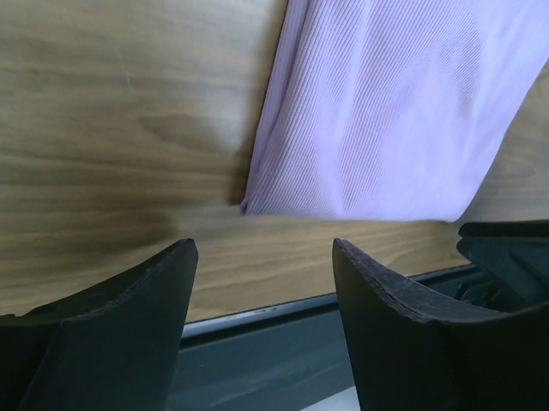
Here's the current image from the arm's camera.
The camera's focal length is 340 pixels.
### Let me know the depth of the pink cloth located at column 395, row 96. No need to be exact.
It's roughly 0.16 m from the lens.

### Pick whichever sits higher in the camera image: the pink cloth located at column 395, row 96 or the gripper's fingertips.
The pink cloth located at column 395, row 96 is higher in the camera image.

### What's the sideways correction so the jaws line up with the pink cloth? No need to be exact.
Close to 0.06 m right.

